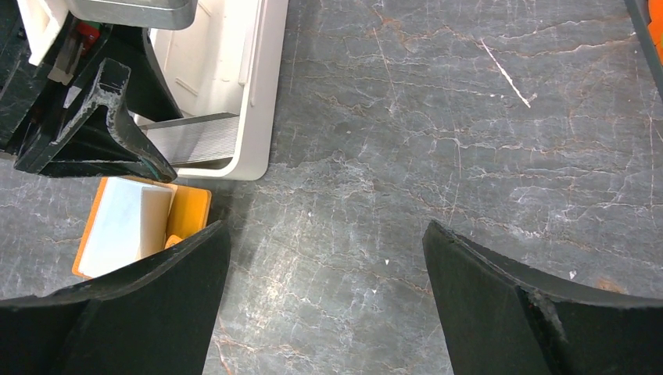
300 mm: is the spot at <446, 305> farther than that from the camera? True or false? false
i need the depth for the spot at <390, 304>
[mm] 249 mm
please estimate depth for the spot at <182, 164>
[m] 0.26 m
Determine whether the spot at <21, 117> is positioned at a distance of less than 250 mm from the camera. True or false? true
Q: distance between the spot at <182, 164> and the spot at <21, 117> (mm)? 103 mm
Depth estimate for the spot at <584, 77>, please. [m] 0.25 m
